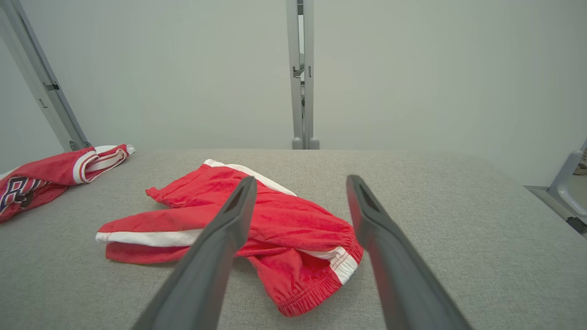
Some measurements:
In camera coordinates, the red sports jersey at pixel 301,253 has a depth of 22.7 cm.
